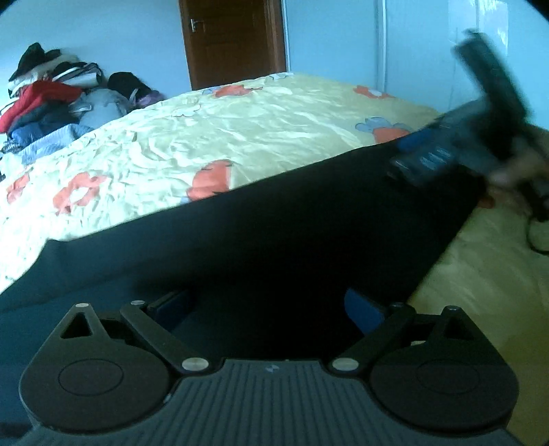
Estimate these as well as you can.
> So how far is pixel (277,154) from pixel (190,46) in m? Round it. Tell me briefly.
roughly 2.2 meters
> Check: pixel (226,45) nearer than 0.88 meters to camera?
No
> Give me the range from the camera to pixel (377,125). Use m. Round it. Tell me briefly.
0.3 meters from the camera.
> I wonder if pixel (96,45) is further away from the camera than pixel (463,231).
Yes
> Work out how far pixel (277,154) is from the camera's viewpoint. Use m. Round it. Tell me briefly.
0.3 meters from the camera.
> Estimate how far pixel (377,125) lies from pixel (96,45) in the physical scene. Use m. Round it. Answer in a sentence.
That's roughly 2.3 meters.
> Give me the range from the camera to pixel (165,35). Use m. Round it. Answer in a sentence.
Pixel (165,35) sits about 1.6 meters away.
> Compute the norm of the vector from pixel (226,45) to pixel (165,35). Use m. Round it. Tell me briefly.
Close to 0.6 meters.
